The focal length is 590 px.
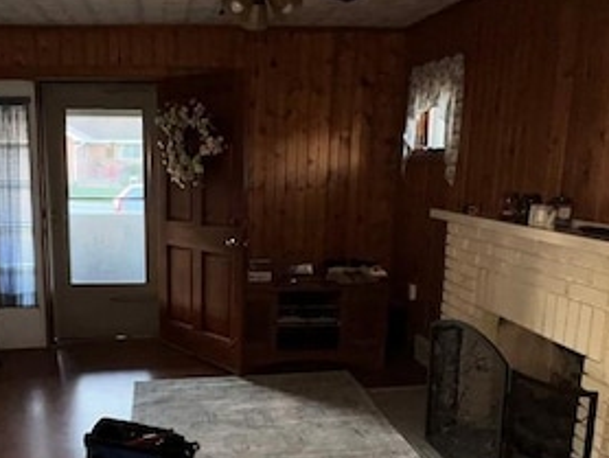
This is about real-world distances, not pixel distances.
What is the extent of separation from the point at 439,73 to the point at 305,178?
1123mm

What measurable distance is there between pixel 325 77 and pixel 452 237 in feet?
5.20

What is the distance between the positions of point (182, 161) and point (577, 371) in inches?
107

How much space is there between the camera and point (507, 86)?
3.35 m

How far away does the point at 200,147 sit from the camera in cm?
410

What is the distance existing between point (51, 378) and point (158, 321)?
1175 millimetres

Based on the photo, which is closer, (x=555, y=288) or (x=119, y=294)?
(x=555, y=288)

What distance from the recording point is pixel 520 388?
269cm

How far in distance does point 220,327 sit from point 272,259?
25.4 inches

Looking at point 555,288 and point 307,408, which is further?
point 307,408

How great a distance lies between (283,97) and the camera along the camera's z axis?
14.2 ft

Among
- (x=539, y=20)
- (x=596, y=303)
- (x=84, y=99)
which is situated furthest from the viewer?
(x=84, y=99)

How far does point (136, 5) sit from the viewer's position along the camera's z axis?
3.55m

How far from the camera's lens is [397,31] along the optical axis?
14.7 feet

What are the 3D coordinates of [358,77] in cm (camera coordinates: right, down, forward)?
(34, -108, 446)

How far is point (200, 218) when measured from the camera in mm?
4221

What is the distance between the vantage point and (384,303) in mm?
4260

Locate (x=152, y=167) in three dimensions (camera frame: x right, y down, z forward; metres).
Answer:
(-1.30, -0.50, 4.79)

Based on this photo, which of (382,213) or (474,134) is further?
(382,213)

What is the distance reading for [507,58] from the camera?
335 centimetres

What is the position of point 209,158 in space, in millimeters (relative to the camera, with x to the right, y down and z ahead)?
(-703, -486, 4131)

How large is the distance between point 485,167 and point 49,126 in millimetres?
3238

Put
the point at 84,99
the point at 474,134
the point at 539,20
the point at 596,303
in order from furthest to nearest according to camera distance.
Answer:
the point at 84,99
the point at 474,134
the point at 539,20
the point at 596,303
